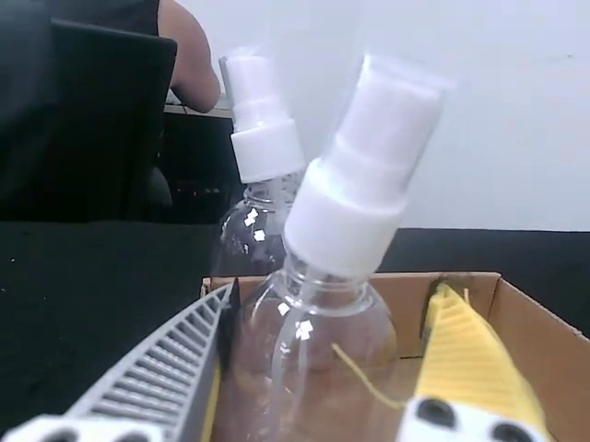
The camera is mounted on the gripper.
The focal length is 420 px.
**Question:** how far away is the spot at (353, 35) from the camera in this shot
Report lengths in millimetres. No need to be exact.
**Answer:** 1212

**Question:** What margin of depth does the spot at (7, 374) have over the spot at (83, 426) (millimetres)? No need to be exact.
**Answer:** 197

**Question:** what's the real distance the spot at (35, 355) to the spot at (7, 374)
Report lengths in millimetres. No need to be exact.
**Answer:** 24

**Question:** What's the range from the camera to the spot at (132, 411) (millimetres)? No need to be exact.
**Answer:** 80

